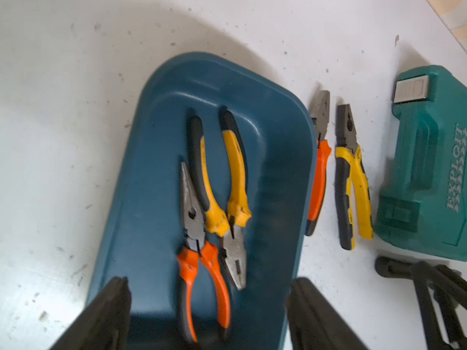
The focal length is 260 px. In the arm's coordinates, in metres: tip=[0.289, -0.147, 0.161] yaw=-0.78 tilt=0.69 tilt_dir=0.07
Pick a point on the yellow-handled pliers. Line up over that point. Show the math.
Yellow-handled pliers: pixel (350, 178)
Where the gripper would land: (128, 209)
Offset right in the image ~ 0.274 m
Offset up in the image ~ 0.012 m
Image right, in the arm's axes = (cos(yaw), sin(yaw)) = (cos(-0.78), sin(-0.78)) = (0.711, -0.703)
Image up, in the arm's axes = (-sin(yaw), cos(yaw)) = (0.703, 0.711)
Move = offset right * image right + offset up * image up = 0.274 * (0.711, -0.703) + 0.012 * (0.703, 0.711) = (0.203, -0.184) m
New position = tip + move = (0.289, -0.147) + (0.203, -0.184) = (0.492, -0.331) m
Length of the move = sqrt(0.203**2 + (-0.184)**2) = 0.274 m
Lined up to begin with (within 0.02 m)? 0.274 >= 0.02, so no
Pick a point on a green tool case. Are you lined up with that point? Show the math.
Green tool case: pixel (428, 203)
Where the gripper would land: (128, 209)
Offset right in the image ~ 0.370 m
Offset up in the image ~ -0.019 m (measured in the arm's xy plane; from this camera angle, the point appears above the landing spot)
Image right, in the arm's axes = (cos(yaw), sin(yaw)) = (cos(-0.78), sin(-0.78)) = (0.711, -0.703)
Image up, in the arm's axes = (-sin(yaw), cos(yaw)) = (0.703, 0.711)
Move = offset right * image right + offset up * image up = 0.370 * (0.711, -0.703) + (-0.019) * (0.703, 0.711) = (0.250, -0.274) m
New position = tip + move = (0.289, -0.147) + (0.250, -0.274) = (0.539, -0.421) m
Length of the move = sqrt(0.250**2 + (-0.274)**2) = 0.371 m
Lined up (within 0.02 m)? 0.371 >= 0.02, so no
